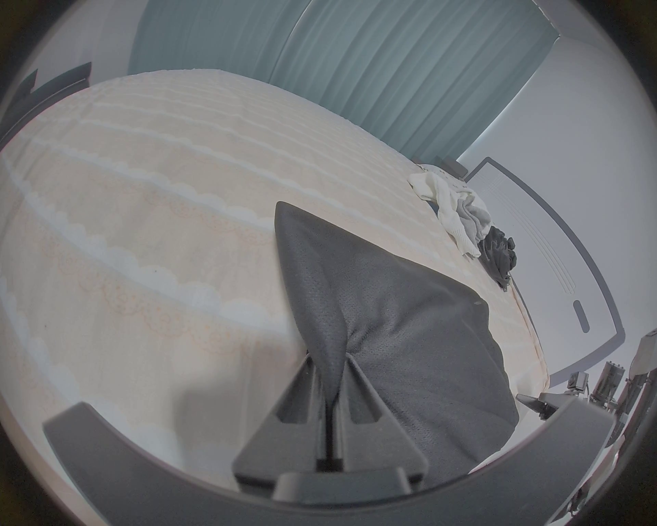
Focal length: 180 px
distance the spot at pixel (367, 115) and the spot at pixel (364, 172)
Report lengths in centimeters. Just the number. 125.6
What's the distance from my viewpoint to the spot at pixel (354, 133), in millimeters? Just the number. 627
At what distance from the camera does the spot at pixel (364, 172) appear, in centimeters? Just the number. 34.2
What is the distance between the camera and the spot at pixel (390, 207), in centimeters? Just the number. 29.0
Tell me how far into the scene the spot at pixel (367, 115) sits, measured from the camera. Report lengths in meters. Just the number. 1.120
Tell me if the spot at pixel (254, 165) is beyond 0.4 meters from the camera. No.
